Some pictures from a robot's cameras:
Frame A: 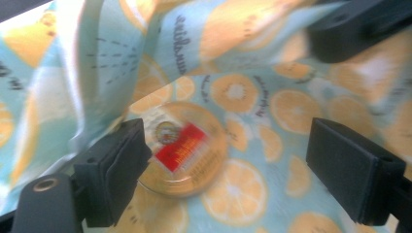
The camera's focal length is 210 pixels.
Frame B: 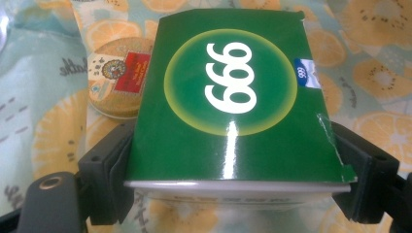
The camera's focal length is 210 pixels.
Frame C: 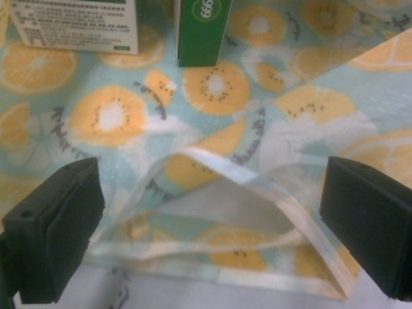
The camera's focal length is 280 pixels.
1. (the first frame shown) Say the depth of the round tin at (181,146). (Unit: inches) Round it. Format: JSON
{"answer_in": 7}
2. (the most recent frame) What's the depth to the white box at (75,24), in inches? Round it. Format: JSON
{"answer_in": 6}
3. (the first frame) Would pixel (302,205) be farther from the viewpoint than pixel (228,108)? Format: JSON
{"answer": false}
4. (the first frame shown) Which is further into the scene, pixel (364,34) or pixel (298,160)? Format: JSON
{"answer": "pixel (298,160)"}
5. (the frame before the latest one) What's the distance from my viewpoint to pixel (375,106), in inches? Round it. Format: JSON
{"answer_in": 7}
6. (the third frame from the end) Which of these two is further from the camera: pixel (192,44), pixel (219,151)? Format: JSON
{"answer": "pixel (219,151)"}
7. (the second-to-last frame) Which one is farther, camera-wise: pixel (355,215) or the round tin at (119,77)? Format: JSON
{"answer": "round tin at (119,77)"}
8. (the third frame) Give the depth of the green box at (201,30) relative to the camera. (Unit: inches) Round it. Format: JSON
{"answer_in": 7}
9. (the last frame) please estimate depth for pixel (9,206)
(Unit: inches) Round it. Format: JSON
{"answer_in": 5}
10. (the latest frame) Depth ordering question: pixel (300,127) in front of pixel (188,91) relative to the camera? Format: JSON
{"answer": true}
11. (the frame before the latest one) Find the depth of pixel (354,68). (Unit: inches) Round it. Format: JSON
{"answer_in": 8}
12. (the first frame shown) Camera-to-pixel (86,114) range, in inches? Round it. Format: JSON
{"answer_in": 3}
